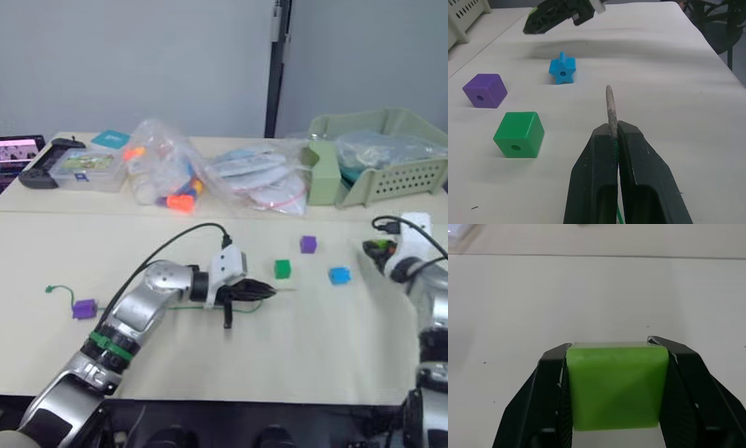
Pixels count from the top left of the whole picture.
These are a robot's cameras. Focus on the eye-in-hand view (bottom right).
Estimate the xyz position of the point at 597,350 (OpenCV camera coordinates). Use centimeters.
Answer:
(0.0, 0.4, 7.7)

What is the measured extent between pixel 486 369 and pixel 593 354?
0.313ft

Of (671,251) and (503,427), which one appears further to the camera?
(671,251)

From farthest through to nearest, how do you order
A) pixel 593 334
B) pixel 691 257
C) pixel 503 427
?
pixel 691 257, pixel 593 334, pixel 503 427

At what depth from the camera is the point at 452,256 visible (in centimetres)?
21.0

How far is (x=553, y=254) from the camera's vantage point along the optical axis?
208 mm

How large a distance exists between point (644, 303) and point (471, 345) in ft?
0.369

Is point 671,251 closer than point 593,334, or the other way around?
point 593,334

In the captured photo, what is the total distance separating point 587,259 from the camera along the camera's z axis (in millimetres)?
203

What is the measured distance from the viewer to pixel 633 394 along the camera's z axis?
7.9 cm

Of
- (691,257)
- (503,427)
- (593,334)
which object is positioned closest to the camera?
(503,427)

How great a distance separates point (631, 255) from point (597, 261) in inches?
1.06

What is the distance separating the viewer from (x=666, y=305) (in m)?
0.175

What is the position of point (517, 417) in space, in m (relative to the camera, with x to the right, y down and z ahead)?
(-0.019, 0.019, 0.062)

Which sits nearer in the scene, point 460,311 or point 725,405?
point 725,405

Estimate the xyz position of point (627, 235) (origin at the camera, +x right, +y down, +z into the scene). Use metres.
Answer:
(0.026, -0.084, 0.220)

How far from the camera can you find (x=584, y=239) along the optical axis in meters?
0.218

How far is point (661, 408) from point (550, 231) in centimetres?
19.3

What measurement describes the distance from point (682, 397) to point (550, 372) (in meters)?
0.034

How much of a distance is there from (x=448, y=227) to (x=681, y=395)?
233 mm

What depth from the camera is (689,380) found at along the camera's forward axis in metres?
0.067

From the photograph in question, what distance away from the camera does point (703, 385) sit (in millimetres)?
66

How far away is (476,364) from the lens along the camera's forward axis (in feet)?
0.488
